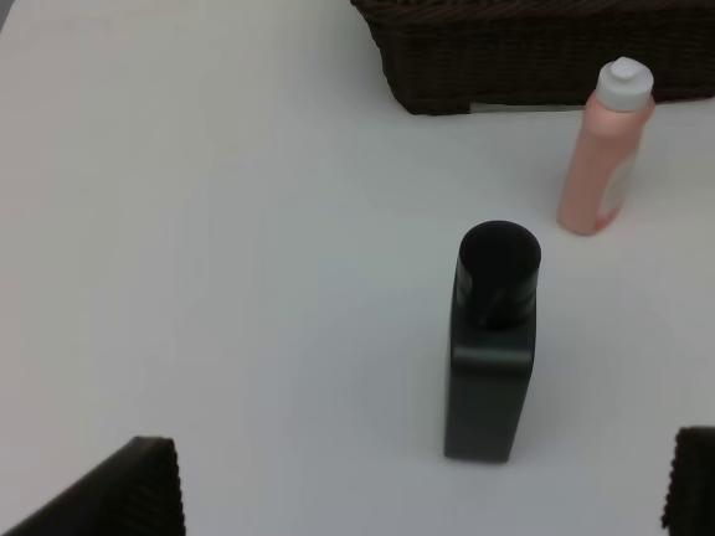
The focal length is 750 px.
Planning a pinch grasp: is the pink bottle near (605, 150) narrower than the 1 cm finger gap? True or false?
false
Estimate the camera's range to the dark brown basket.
48.9 cm
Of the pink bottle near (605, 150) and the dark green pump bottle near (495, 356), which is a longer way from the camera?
the pink bottle
